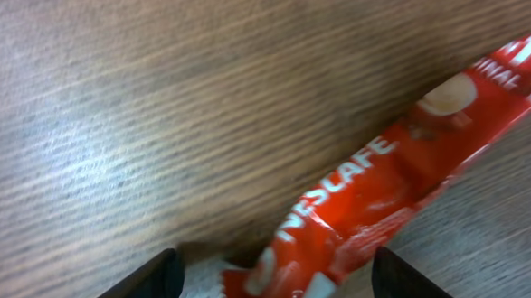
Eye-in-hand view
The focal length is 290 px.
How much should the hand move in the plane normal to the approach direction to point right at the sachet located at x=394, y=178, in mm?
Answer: Shift 38mm right and 26mm up.
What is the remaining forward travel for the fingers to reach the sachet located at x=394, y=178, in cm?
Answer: Roughly 1.0cm.
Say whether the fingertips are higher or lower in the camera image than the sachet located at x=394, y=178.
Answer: The fingertips are lower in the camera image.
